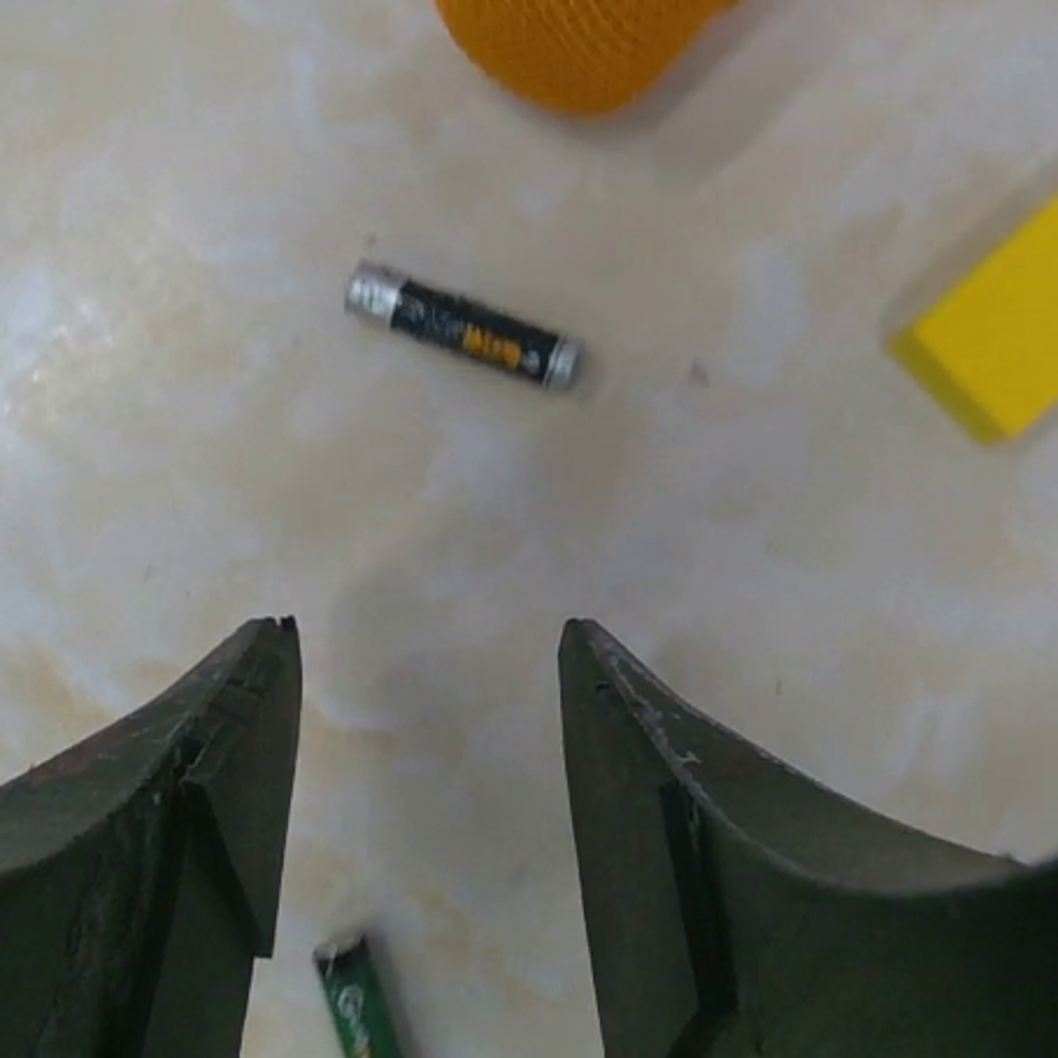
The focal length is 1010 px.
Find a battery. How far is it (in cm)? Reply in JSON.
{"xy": [431, 315], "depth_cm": 17.4}
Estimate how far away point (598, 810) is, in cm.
11.7
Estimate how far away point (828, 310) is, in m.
0.178
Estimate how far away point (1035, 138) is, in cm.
17.7
